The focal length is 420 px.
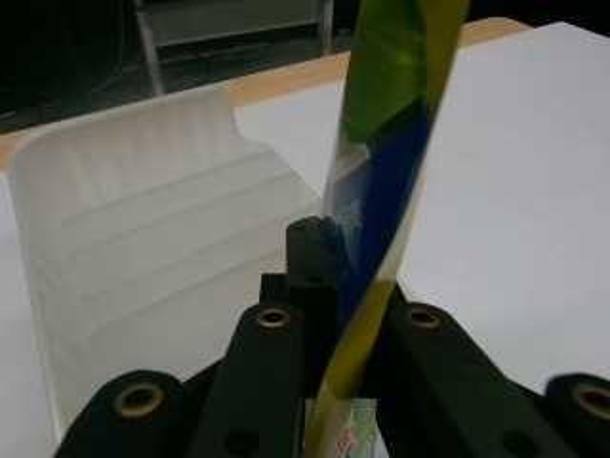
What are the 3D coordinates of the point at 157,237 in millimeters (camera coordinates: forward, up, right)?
(203, -4, -74)

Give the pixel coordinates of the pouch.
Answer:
(384,180)

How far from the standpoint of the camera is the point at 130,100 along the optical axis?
1.617m

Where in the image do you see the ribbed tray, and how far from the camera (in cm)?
(155, 237), 20.3 cm

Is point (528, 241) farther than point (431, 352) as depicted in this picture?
Yes

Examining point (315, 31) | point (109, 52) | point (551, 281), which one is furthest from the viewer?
point (315, 31)

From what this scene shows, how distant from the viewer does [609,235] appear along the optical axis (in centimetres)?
29.9

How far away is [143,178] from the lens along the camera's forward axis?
0.252 metres

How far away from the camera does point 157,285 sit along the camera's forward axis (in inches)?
7.53

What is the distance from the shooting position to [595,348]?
23.7cm

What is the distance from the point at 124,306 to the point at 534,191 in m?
0.306

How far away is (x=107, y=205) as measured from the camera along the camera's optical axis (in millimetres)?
213

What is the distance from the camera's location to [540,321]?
24.8 centimetres

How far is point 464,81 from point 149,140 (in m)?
0.359

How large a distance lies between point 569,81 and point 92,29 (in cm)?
159.2

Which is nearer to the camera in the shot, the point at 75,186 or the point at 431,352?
the point at 431,352

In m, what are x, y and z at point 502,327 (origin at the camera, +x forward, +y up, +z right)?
(0.244, -0.057, 0.113)

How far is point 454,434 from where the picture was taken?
0.166 ft

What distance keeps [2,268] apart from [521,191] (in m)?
0.378
